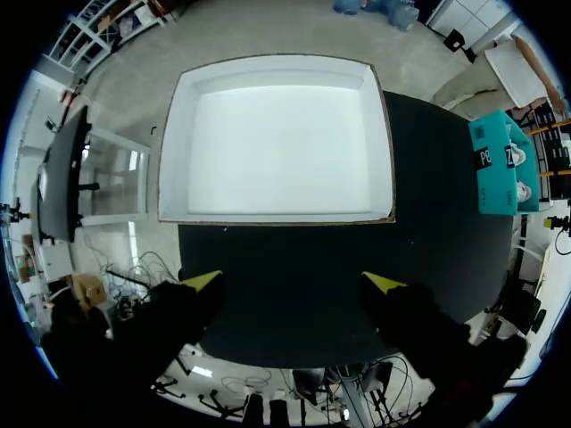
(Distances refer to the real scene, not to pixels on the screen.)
(1) Can you estimate how far point (x=161, y=208) is from point (x=368, y=242)?
Solution: It comes to 15.2 inches.
(2) Point (x=338, y=53) from point (x=400, y=119), distance?
Solution: roughly 50.7 inches
(3) Less than 20 inches between the lens and point (x=338, y=53)? Return a boolean.
Solution: False
(4) Next, the distance between point (x=274, y=126) and point (x=279, y=294).
Solution: The distance is about 13.5 inches.
(5) Which is closer: point (x=161, y=208), point (x=400, y=119)?
Solution: Point (x=161, y=208) is in front.
(6) Does point (x=368, y=242) appear deeper in the image than point (x=150, y=115)? Return a boolean.
Solution: False
(7) How far from the camera would you say point (x=279, y=294) is?
Solution: About 14.2 inches.
(8) Say the depth of point (x=274, y=126).
Solution: About 13.8 inches from the camera.
